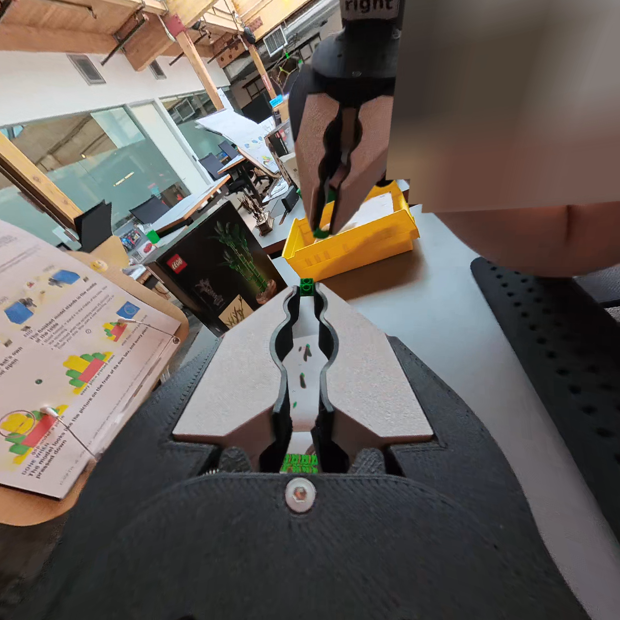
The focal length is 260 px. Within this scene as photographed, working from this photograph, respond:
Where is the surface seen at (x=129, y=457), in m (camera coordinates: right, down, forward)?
(-0.041, 0.034, 0.060)

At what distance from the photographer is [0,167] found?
222.0 cm

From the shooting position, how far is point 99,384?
1.239 ft

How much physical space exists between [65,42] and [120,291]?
21.928 feet

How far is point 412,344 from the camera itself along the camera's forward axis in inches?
16.22

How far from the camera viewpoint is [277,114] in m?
4.137

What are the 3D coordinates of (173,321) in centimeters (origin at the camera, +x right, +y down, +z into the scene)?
(-25.5, 2.2, 49.3)

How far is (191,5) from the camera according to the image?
4.598 metres

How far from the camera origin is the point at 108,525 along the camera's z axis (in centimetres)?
4.9

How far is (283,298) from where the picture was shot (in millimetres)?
118

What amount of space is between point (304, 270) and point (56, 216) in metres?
3.102

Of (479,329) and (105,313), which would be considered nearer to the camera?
(479,329)

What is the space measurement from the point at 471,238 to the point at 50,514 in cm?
58.0

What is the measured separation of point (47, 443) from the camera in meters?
0.316

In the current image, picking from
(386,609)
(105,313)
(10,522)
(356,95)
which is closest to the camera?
(386,609)

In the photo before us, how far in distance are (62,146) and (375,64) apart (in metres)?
5.788

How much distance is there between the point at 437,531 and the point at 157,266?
476 mm

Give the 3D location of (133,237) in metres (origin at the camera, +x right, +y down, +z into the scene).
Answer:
(-1.343, -0.546, 2.010)

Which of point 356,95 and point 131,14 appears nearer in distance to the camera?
point 356,95

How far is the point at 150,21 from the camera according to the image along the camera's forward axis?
4.866 metres

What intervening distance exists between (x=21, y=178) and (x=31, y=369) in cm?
311.6

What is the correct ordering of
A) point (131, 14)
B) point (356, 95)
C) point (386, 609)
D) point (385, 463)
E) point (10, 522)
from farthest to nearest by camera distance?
point (131, 14) → point (10, 522) → point (356, 95) → point (385, 463) → point (386, 609)

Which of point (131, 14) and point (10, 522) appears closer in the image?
point (10, 522)
